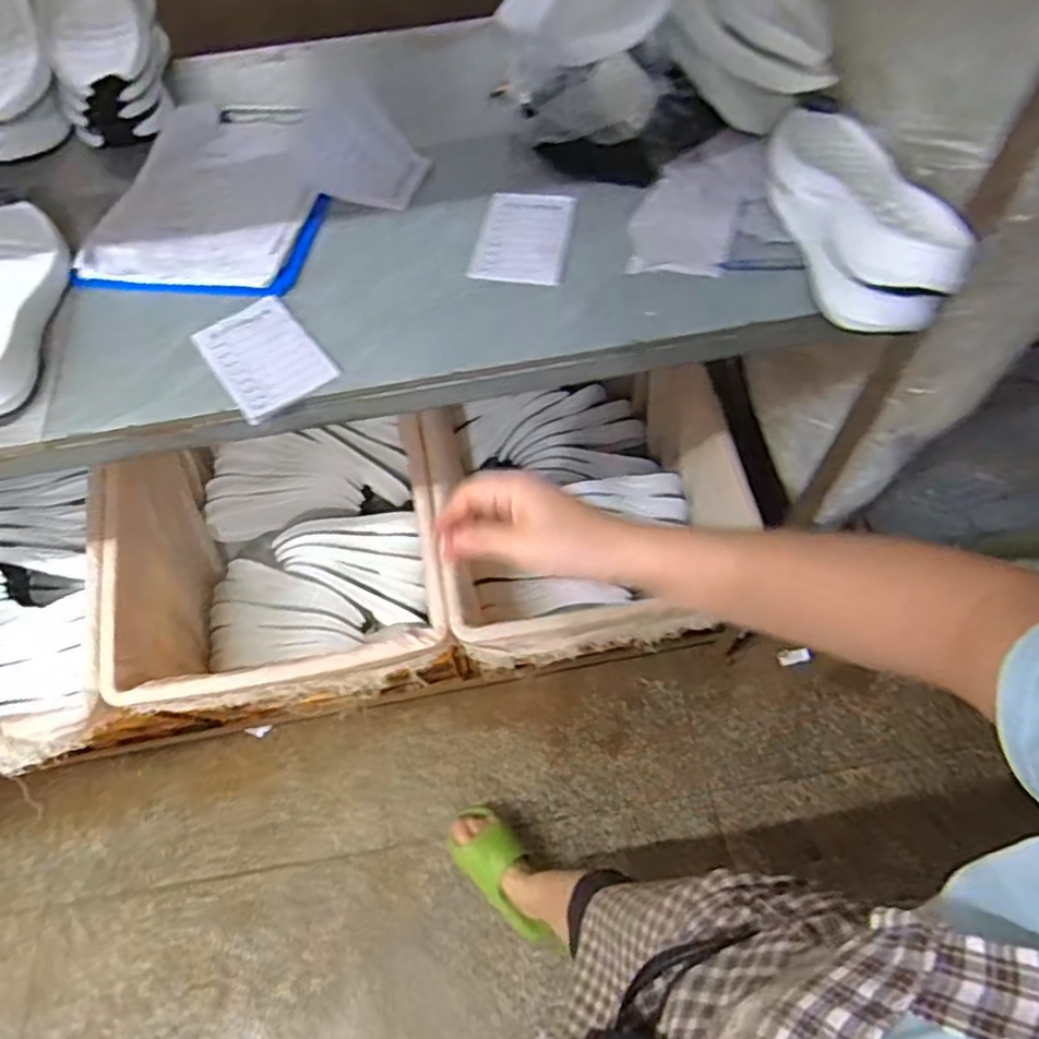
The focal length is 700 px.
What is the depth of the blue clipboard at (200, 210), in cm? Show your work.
Endpoints: (92, 228), (320, 228)
Real span: about 23.8 cm
Apparent span = 320 - 92 = 228 px
Depth = focal length * real span / apparent span = 700 * 23.8 / 228 = 73.1 cm
